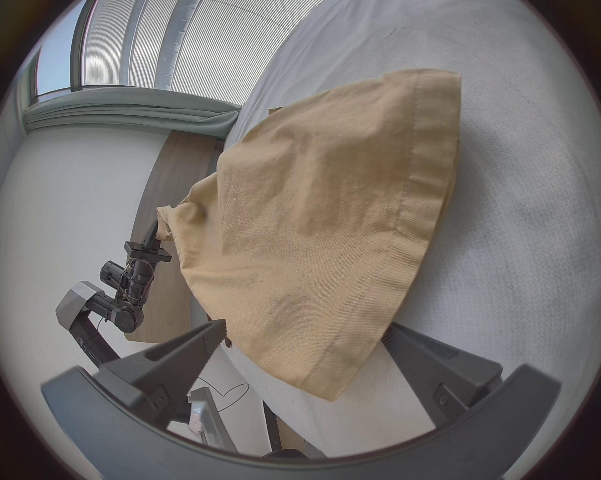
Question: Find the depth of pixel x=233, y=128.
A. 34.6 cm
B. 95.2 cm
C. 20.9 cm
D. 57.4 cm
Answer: B

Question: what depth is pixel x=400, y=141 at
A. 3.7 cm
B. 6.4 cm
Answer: B

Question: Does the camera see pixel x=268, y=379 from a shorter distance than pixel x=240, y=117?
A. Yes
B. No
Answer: A

